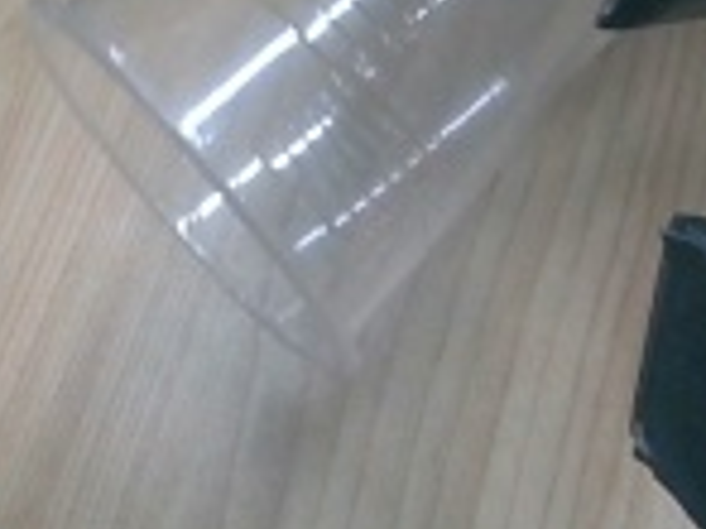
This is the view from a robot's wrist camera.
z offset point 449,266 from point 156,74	8.7 centimeters
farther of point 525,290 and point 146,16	point 525,290
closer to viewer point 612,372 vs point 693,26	point 612,372
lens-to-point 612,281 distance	21.1 centimeters
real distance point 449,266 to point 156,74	10.0 centimeters
